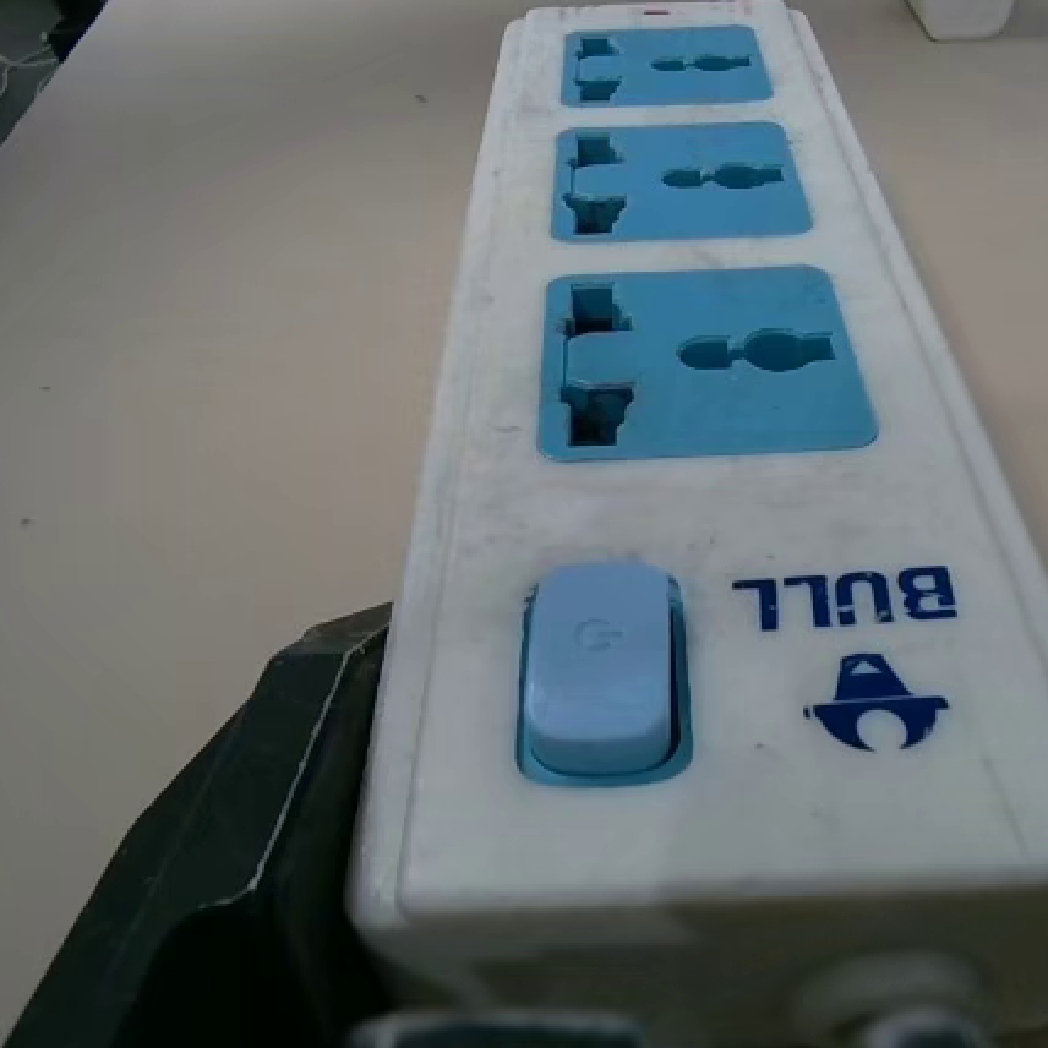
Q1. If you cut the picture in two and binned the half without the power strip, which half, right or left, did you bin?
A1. left

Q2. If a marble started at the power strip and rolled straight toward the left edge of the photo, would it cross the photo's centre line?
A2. yes

